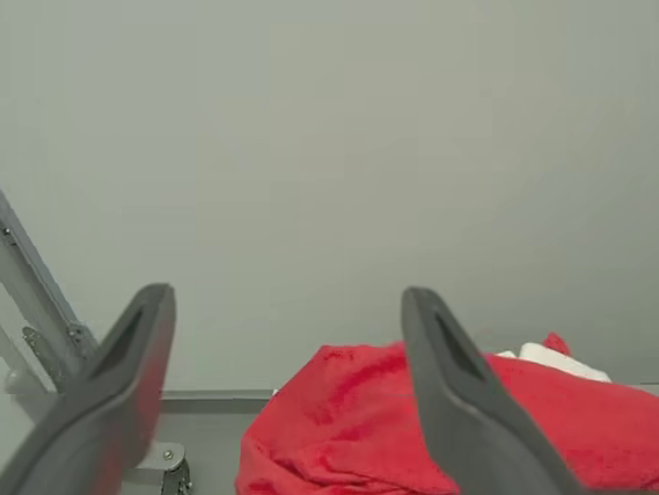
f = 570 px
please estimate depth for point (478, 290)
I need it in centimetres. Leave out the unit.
70.8
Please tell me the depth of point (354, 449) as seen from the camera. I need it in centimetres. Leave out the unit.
37.2
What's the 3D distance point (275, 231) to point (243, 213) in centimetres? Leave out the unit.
4.4
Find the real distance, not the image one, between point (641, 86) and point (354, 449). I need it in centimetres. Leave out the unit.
42.6
